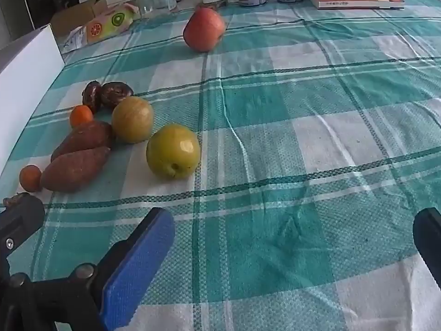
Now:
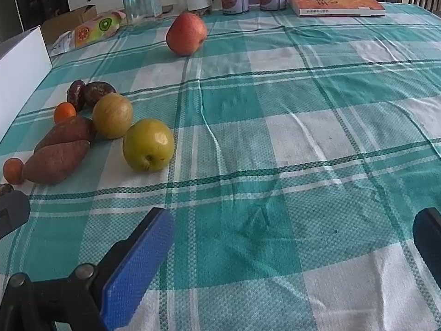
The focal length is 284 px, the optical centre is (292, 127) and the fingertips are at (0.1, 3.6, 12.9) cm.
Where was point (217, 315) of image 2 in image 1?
[253, 327]
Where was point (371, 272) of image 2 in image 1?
[401, 281]
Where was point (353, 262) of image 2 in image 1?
[384, 270]
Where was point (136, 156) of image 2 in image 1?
[161, 164]
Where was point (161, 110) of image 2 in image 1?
[182, 111]
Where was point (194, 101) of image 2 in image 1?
[217, 101]
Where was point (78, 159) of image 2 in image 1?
[99, 166]
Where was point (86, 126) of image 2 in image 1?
[105, 131]
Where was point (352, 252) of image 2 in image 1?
[383, 261]
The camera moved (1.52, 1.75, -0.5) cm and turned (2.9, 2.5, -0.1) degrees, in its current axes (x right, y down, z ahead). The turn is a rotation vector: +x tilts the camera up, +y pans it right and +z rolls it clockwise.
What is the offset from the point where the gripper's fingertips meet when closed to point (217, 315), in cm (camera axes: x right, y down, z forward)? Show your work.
Same point in image 1: (253, 327)
Lens distortion: too large to triangulate
Depth ≈ 14.7 cm
Right of the camera ≈ -4.7 cm
Down from the camera ≈ 11.9 cm
From the fingertips = (right, down, depth) − fingertips = (-4.7, 11.9, 14.7) − (0.1, 3.6, 12.9) = (-4.8, 8.3, 1.8) cm
Would closing now pinch that exact spot? no
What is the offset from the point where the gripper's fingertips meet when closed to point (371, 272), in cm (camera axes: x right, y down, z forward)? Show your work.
Same point in image 1: (401, 281)
Lens distortion: too large to triangulate
Depth ≈ 17.3 cm
Right of the camera ≈ 5.5 cm
Down from the camera ≈ 10.0 cm
From the fingertips = (right, down, depth) − fingertips = (5.5, 10.0, 17.3) − (0.1, 3.6, 12.9) = (5.4, 6.4, 4.4) cm
Would closing now pinch that exact spot? no
